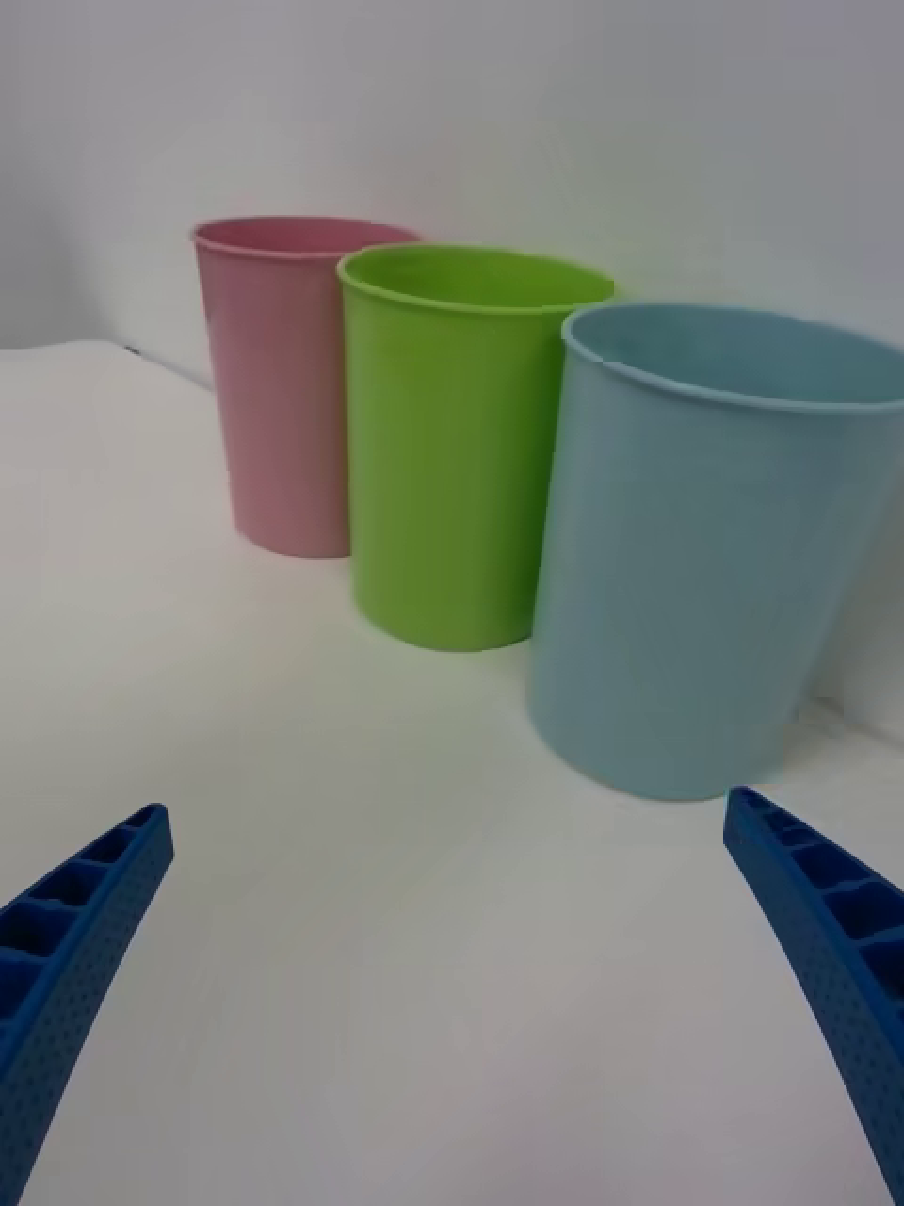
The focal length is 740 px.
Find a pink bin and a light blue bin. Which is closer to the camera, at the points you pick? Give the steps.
Pink bin: pixel (274, 308), depth ≈ 47.0 cm
Light blue bin: pixel (705, 517), depth ≈ 30.4 cm
Depths: 30.4 < 47.0
Answer: light blue bin
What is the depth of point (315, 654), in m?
0.484
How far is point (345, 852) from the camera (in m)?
0.359
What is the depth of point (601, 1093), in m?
0.276
